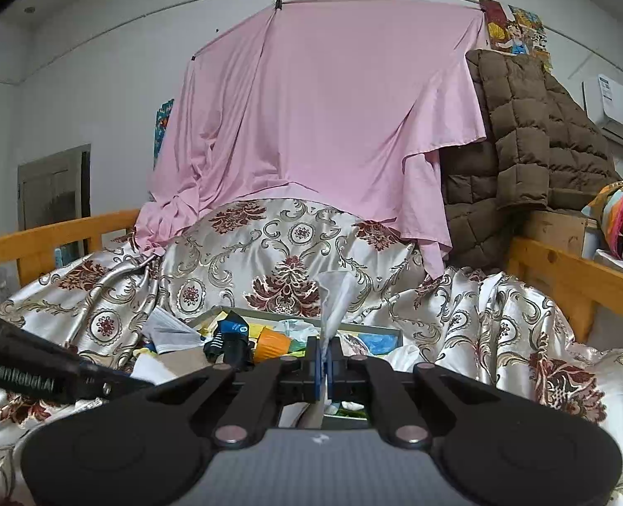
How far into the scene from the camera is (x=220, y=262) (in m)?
0.669

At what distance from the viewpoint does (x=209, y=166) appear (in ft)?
3.677

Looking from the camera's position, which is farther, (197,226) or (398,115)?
(398,115)

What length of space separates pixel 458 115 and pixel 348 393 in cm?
83.5

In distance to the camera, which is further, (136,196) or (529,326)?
(136,196)

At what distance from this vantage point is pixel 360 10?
39.51 inches

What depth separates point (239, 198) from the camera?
3.040 feet

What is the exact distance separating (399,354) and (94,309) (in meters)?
0.496

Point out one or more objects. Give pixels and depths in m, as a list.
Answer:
- matt pink sheet (318, 107): 1.061 m
- quilted brown jacket (526, 140): 0.526 m

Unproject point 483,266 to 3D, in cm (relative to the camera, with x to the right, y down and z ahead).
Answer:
(42.5, 2.9, 67.8)

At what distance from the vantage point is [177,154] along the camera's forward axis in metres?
1.147

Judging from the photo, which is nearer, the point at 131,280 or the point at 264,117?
the point at 131,280

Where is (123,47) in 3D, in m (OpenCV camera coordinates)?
(-1.028, -1.135, 1.150)

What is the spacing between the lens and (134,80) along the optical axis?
1.186m

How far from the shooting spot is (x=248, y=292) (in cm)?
64.0

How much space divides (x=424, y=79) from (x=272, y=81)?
1.918 feet

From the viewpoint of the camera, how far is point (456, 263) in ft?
2.402

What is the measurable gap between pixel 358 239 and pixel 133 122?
4.195 ft
